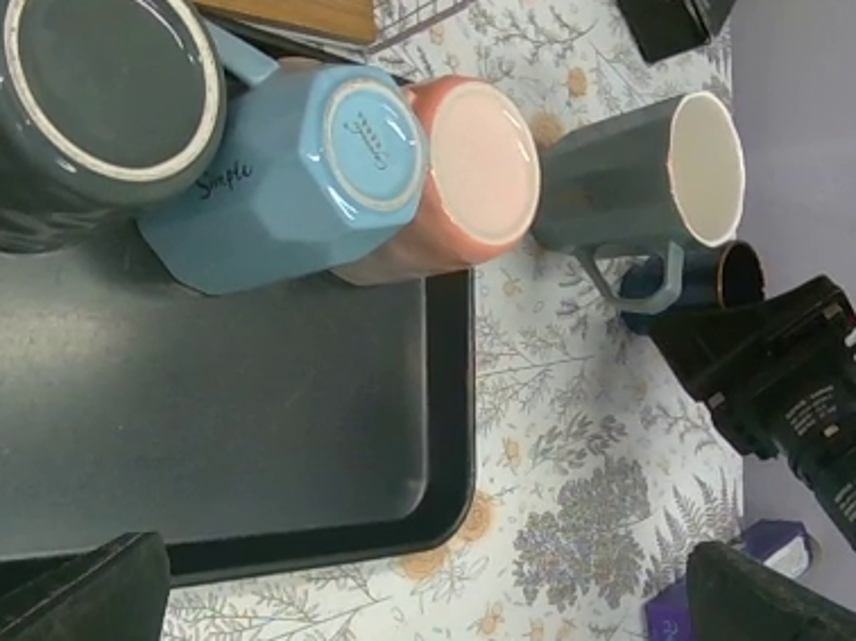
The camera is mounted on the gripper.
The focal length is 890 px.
Q1. In this view, are the fingertips located to the right of the pale blue mug seen at column 311, row 182? (Y/N)
A1. Y

Q2. Would moving the gripper ahead by 10 cm leave its fingertips short of the pale blue mug seen at column 311, row 182? (Y/N)
A2. Y

